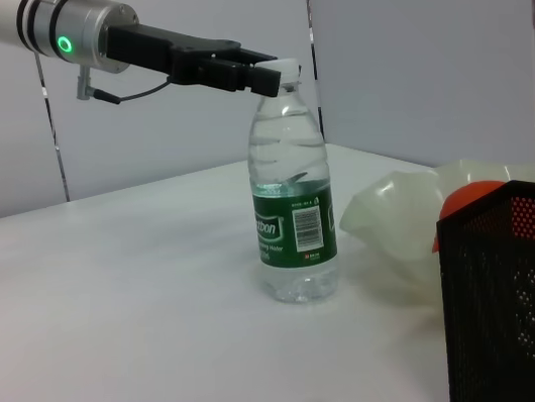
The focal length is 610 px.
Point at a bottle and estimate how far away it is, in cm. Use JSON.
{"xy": [288, 155], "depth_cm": 42.9}
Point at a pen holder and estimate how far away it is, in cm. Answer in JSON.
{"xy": [501, 244], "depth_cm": 26.3}
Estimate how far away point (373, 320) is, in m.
0.424
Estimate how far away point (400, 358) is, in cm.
37.8
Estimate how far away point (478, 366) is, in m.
0.289
